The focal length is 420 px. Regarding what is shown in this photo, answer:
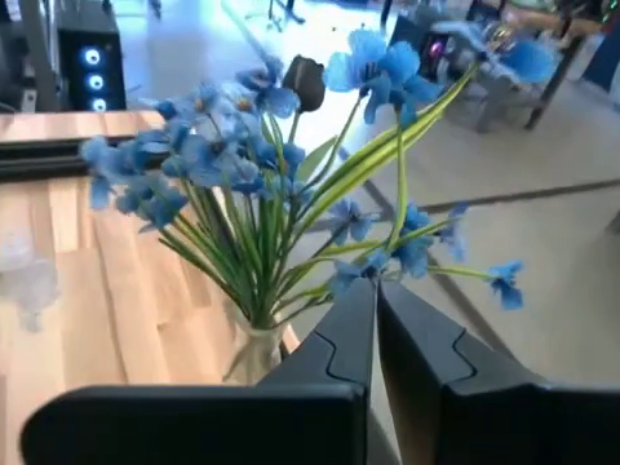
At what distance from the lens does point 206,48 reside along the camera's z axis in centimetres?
322.8

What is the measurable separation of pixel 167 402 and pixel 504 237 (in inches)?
91.23

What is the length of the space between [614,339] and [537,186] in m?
1.16

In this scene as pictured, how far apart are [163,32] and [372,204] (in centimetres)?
233.1

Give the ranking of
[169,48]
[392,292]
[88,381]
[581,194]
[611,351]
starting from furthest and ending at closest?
1. [169,48]
2. [581,194]
3. [611,351]
4. [88,381]
5. [392,292]

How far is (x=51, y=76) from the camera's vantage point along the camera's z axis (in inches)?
55.83

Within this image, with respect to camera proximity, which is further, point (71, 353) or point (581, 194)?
point (581, 194)

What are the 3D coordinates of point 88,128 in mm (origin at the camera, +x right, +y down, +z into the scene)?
(-365, -172, 719)

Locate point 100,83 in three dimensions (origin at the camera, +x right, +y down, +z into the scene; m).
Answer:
(-0.999, -0.715, 2.071)

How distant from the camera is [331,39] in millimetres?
3893

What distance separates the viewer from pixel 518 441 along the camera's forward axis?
0.134 ft

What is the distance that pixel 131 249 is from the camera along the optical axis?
54.5 centimetres

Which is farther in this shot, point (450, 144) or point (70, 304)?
point (450, 144)

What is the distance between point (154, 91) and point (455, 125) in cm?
206.2

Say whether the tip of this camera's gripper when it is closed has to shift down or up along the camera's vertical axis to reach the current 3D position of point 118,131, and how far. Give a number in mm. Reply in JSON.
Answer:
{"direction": "up", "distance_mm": 189}

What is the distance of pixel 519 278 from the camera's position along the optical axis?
1.90 meters

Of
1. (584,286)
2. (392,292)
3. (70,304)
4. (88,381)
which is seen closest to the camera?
(392,292)

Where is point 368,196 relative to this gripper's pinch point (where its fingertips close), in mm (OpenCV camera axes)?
(293, -204, 2080)

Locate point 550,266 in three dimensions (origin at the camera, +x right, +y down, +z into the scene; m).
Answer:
(1.194, 0.169, 1.987)

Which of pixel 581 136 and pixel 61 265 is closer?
pixel 61 265

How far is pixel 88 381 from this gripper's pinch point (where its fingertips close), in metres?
0.40

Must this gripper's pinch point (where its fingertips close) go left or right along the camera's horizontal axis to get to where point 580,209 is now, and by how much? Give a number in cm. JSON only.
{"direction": "right", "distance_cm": 164.1}

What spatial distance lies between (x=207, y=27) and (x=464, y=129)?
2280mm

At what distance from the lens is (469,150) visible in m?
2.77

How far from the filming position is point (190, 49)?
3.15 m

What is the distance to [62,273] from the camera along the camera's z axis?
1.645 ft

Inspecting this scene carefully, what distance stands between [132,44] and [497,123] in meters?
2.79
